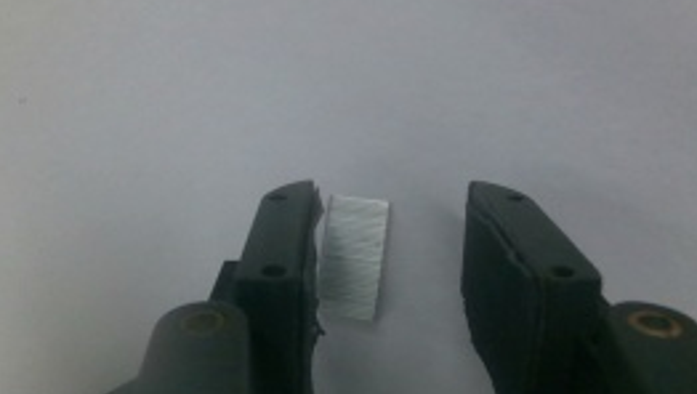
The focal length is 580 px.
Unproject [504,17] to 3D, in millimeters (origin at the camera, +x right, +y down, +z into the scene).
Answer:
(35, -40, 129)

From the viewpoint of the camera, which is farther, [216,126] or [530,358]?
[216,126]

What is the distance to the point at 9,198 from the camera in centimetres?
14.1

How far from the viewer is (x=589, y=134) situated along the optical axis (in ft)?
0.402

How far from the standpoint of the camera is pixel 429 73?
5.10 inches

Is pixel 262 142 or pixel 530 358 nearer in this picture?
pixel 530 358

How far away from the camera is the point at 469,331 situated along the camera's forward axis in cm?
11.8

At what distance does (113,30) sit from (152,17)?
0.036 ft

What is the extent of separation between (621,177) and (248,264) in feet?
0.276

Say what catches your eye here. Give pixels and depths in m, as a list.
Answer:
- staple strip [355,259]: 0.124 m

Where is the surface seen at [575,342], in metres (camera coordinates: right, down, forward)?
(0.029, 0.018, 0.074)

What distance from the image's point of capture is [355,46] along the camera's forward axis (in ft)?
0.437

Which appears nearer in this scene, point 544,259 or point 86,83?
point 544,259

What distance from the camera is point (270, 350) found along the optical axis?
0.073 m

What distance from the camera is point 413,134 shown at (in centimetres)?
12.8

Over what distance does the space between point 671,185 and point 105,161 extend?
12.6 centimetres

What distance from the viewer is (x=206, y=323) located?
0.068m
